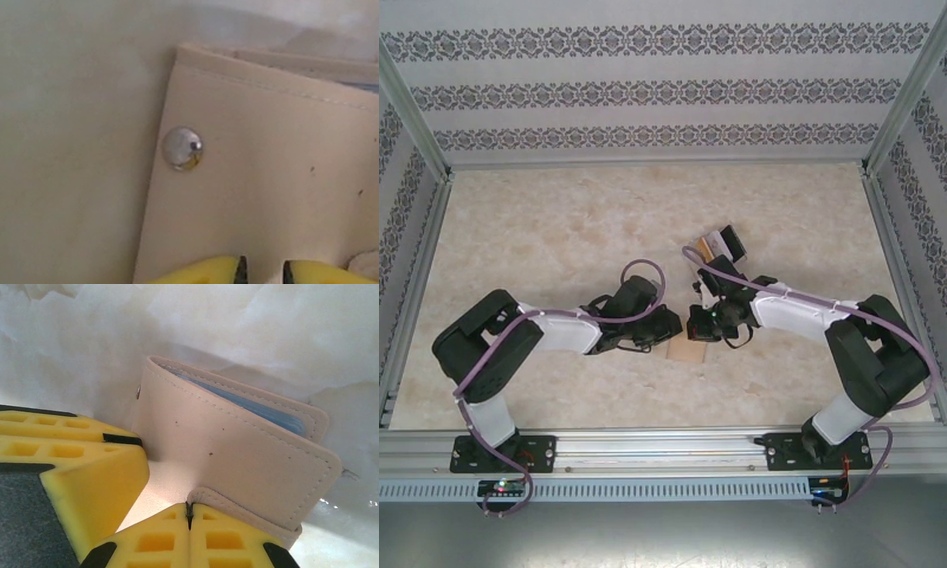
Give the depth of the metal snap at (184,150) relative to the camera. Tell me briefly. 0.09 m from the camera.
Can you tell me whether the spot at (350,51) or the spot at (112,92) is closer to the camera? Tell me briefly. The spot at (112,92) sits closer.
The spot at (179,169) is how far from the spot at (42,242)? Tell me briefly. Around 0.02 m.
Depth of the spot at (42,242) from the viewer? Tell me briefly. Its depth is about 0.09 m.
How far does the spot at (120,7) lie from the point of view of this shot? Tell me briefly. 0.09 m from the camera.
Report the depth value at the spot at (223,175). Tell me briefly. Close to 0.09 m.
